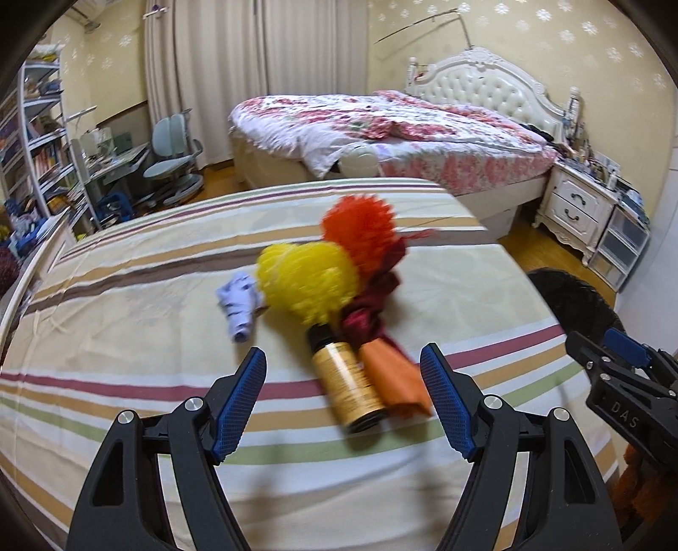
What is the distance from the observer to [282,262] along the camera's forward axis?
0.521 ft

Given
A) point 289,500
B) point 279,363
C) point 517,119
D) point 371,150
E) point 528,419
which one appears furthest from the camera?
point 517,119

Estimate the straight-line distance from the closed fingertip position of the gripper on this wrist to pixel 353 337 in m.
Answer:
0.031

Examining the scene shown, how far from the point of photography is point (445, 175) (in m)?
0.749

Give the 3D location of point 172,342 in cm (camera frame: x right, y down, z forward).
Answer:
(-13.6, 4.6, 17.2)

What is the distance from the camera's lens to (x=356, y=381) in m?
0.133

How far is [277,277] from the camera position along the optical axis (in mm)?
158

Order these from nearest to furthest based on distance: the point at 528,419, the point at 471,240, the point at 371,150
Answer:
1. the point at 528,419
2. the point at 471,240
3. the point at 371,150

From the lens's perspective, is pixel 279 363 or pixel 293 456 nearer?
pixel 293 456

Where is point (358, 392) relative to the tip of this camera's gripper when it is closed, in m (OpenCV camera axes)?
(0.009, 0.021, -0.002)

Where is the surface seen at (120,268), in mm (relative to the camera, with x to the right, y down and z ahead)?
(-286, -21, 243)

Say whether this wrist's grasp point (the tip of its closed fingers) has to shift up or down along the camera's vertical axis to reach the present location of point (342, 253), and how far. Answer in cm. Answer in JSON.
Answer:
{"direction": "up", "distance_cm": 5.5}

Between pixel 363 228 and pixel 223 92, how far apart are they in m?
2.766

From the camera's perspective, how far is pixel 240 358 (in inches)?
6.53

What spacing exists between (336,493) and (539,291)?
16.94 inches

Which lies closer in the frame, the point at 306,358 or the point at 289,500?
the point at 289,500

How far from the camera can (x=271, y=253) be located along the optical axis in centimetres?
17.9

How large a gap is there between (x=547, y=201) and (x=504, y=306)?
179.4 centimetres

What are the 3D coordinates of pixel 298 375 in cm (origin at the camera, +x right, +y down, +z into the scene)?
(-2.8, 5.8, 15.7)

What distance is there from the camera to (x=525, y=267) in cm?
118.8

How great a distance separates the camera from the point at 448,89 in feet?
6.042

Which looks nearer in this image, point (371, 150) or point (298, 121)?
point (371, 150)

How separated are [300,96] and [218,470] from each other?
7.380 ft

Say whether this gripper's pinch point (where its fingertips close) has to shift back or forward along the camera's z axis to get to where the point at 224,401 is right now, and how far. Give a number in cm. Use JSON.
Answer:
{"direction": "back", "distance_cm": 5.5}

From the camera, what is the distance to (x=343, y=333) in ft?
0.530

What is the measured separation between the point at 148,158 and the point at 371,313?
2.769m

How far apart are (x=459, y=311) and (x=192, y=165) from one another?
95.43 inches
